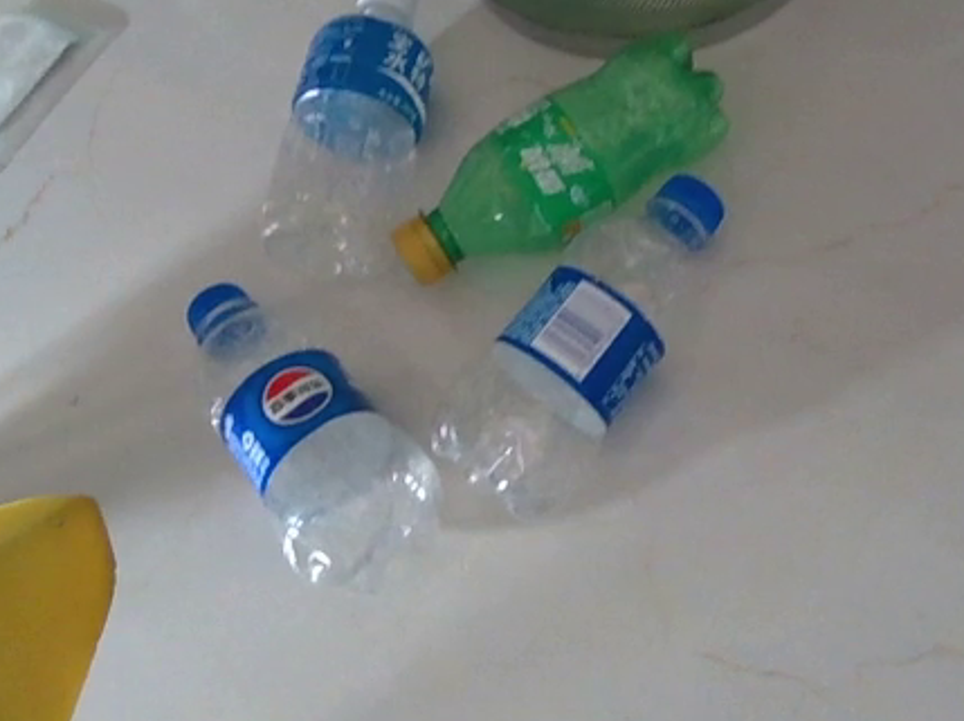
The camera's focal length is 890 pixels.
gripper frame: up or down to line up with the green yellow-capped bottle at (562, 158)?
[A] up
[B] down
[B] down
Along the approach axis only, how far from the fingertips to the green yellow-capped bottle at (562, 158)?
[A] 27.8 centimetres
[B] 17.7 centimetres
[A] 27.8 centimetres
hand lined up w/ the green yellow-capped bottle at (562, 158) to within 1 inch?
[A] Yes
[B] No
[B] No
